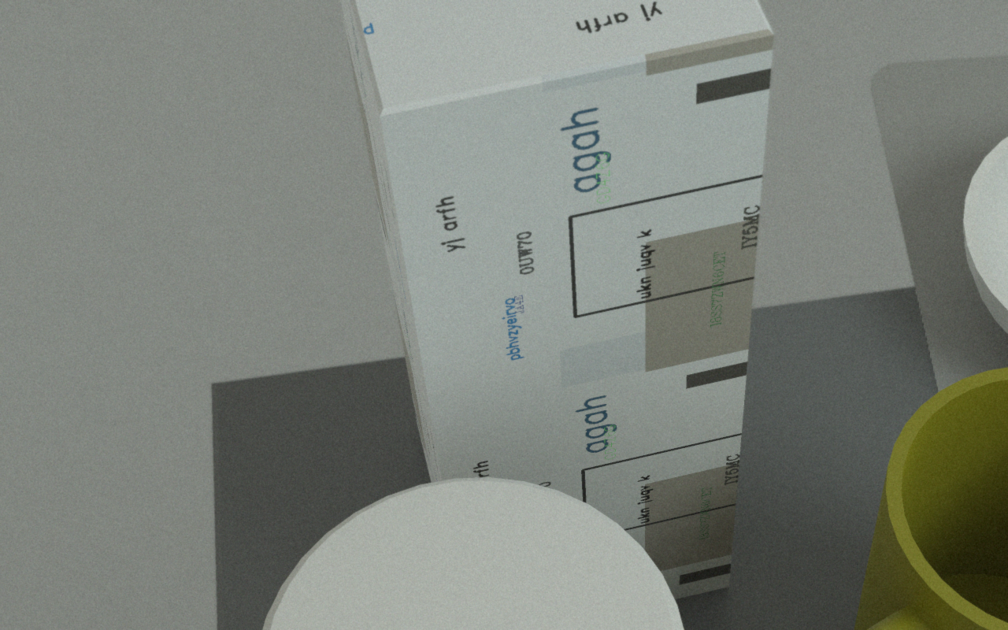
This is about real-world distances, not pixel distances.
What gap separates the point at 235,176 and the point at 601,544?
5.037 ft

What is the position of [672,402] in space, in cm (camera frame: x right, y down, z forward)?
(3.5, 1.8, 35.6)

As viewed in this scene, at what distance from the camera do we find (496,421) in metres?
0.347

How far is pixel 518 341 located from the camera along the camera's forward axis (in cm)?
32.8

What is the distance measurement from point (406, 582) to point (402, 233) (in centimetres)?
6.4

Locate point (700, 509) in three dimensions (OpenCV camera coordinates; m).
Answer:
(0.045, 0.044, 0.393)

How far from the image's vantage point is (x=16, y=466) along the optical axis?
1.598m

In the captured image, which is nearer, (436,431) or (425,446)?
(436,431)

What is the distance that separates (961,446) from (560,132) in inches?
5.34

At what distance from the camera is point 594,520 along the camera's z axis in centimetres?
31.7

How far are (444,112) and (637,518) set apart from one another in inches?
5.63

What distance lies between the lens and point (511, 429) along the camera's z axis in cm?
35.1

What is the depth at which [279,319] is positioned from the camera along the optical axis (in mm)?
1686

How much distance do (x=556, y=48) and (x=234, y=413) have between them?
0.216m

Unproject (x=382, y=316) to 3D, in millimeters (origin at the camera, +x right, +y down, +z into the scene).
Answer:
(-119, 1, 1680)

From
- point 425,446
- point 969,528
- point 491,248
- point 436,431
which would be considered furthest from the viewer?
point 425,446

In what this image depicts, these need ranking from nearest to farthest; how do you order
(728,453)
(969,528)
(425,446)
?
1. (728,453)
2. (969,528)
3. (425,446)

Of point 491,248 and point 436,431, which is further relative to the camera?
point 436,431

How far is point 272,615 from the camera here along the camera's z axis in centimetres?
31.0

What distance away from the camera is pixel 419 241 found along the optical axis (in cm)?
30.0

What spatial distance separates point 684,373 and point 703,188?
0.181ft

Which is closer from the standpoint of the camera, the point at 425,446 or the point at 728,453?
the point at 728,453

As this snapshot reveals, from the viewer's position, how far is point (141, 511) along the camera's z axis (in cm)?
155.9
